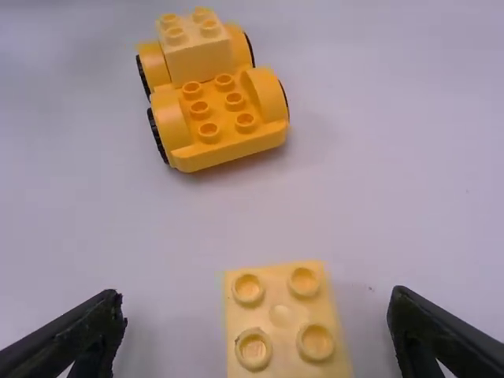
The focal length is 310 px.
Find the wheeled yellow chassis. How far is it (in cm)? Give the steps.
Position in the image: (221, 109)
Opposite edges: (150, 102), (264, 67)
Size in the image = √((264 − 150)² + (102 − 67)²) = 119 px
Actual size ≈ 5.4 cm
Distance from the camera = focal length × actual size ÷ size in the image = 310 × 5.4 ÷ 119 = 14.1 cm
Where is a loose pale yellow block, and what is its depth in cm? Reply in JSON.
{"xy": [281, 316], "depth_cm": 8.9}
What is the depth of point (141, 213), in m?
0.138
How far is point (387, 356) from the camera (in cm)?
9.9
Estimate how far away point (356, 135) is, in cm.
15.9
